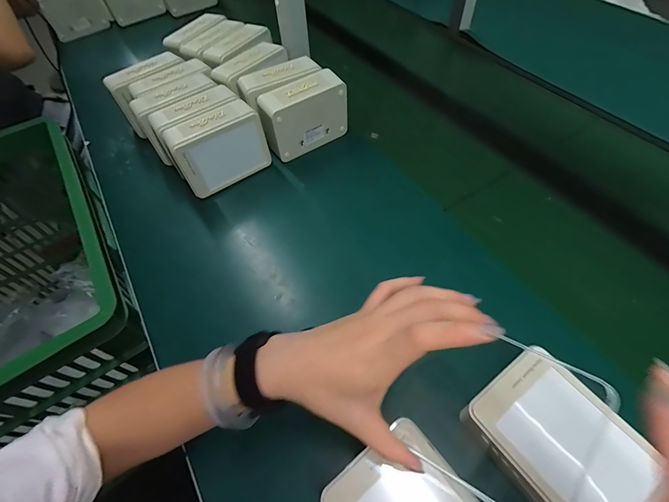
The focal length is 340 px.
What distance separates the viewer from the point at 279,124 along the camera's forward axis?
20.34 inches

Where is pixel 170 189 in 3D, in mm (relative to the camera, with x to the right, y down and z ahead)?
(-286, -107, 587)

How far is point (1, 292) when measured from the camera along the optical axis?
29.32 inches

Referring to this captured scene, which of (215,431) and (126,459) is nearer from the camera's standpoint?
(126,459)

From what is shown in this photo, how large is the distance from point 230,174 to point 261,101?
0.125 meters

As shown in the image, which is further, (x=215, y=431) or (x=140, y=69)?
(x=140, y=69)

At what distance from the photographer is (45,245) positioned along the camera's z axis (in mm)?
742

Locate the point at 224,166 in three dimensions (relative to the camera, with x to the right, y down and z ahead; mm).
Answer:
(-174, -133, 531)

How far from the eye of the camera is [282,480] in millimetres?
429

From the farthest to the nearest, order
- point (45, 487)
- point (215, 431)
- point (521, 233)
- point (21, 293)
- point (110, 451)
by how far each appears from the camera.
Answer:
1. point (21, 293)
2. point (521, 233)
3. point (215, 431)
4. point (110, 451)
5. point (45, 487)

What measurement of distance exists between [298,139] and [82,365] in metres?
0.435

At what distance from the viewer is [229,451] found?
411mm

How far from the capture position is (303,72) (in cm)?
53.5

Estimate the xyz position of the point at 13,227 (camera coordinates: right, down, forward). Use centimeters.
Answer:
(-66.4, -5.0, 69.8)

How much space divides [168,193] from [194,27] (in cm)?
33.9

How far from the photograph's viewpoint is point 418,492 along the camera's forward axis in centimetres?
34.9

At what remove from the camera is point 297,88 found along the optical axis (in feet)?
1.697

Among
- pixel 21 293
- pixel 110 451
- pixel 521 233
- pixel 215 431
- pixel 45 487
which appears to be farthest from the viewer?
pixel 21 293

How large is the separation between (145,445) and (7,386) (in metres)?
0.177

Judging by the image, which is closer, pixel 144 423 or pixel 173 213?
pixel 144 423

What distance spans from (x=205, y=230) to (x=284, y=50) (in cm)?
34.9

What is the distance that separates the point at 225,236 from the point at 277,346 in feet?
1.081

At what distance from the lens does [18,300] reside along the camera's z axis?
754 millimetres
